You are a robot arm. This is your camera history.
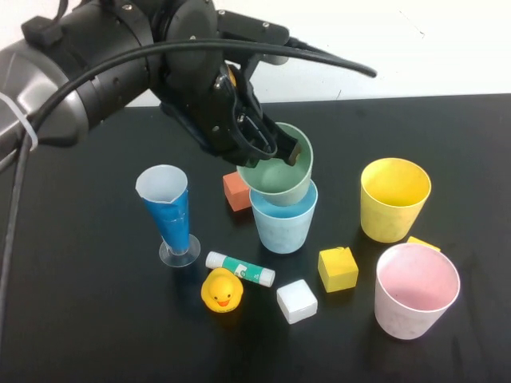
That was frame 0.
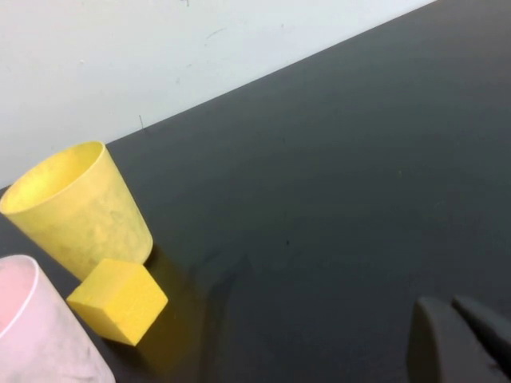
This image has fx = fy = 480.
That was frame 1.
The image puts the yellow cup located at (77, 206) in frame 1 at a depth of 0.28 m.
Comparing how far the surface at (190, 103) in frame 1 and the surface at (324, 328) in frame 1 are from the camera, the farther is the surface at (190, 103) in frame 1.
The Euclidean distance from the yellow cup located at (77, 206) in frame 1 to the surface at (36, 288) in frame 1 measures 0.08 m.
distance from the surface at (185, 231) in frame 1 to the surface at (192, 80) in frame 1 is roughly 0.23 m
